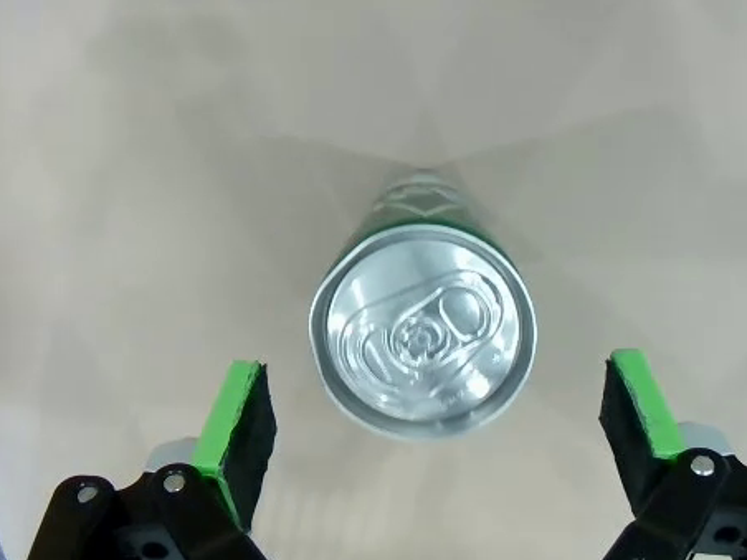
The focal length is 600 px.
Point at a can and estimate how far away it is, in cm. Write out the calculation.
Location: (423, 314)
Opposite edges: (354, 237), (487, 420)
Apparent span = sqrt((487 - 354)**2 + (420 - 237)**2) = 226 px
Real span ~ 5.4 cm
Distance = focal length * real span / apparent span = 600 * 5.4 / 226 = 14.3 cm
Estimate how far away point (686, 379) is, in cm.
27.0
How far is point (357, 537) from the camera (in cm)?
28.2
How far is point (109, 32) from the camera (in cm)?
25.3
